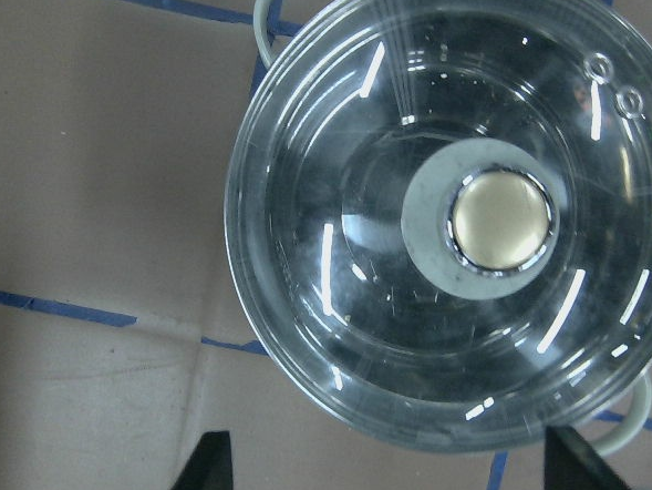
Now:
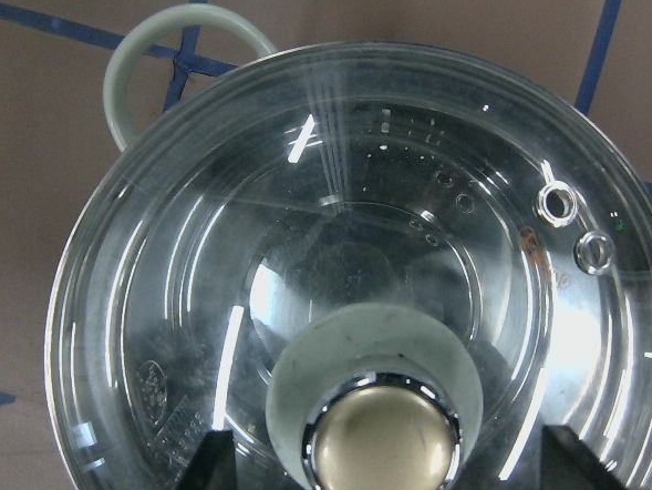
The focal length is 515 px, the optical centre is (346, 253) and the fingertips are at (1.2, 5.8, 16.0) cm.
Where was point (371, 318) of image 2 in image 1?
[472, 149]
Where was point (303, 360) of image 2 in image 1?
[428, 183]
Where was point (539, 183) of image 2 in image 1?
[580, 61]
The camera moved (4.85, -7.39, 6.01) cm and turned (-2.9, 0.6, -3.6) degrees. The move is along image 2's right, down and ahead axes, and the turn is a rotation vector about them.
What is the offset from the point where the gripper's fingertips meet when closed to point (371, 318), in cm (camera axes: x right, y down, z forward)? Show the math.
Same point in image 1: (472, 149)
Lens distortion: small
With the camera's turn undone = (472, 149) rotated by (2.9, -0.6, 3.6) degrees = (475, 130)
Parallax in y = 130 − 318 = -188 px
Pixels from centre = 130 − 253 = -123 px
Depth = (focal length × move down − pixels from centre × move ahead) ÷ parallax = (515 × (-7.39) − (-123) × 6.01) ÷ (-188) = (-3805.85 − (-739.23)) ÷ (-188) = -3066.62 ÷ (-188) = 16.3 cm
Right of the camera = (x − centre x) × depth ÷ focal length = (371 − 346) × 16.3 ÷ 515 = 0.8 cm
Down from the camera = (y − centre y) × depth ÷ focal length = (318 − 253) × 16.3 ÷ 515 = 2.1 cm
Offset = (right, down, depth) − fingertips = (0.8, 2.1, 16.3) − (1.2, 5.8, 16.0) = (-0.4, -3.7, 0.3) cm
Would the fingertips close on that exact spot? no
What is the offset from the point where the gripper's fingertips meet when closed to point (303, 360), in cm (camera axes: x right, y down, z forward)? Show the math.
Same point in image 1: (428, 183)
Lens distortion: small
With the camera's turn undone = (428, 183) rotated by (2.9, -0.6, 3.6) degrees = (428, 162)
Parallax in y = 162 − 360 = -198 px
Pixels from centre = 162 − 253 = -91 px
Depth = (focal length × move down − pixels from centre × move ahead) ÷ parallax = (515 × (-7.39) − (-91) × 6.01) ÷ (-198) = (-3805.85 − (-546.91)) ÷ (-198) = -3258.94 ÷ (-198) = 16.5 cm
Right of the camera = (x − centre x) × depth ÷ focal length = (303 − 346) × 16.5 ÷ 515 = -1.4 cm
Down from the camera = (y − centre y) × depth ÷ focal length = (360 − 253) × 16.5 ÷ 515 = 3.4 cm
Offset = (right, down, depth) − fingertips = (-1.4, 3.4, 16.5) − (1.2, 5.8, 16.0) = (-2.6, -2.4, 0.5) cm
Would the fingertips close on that exact spot? no
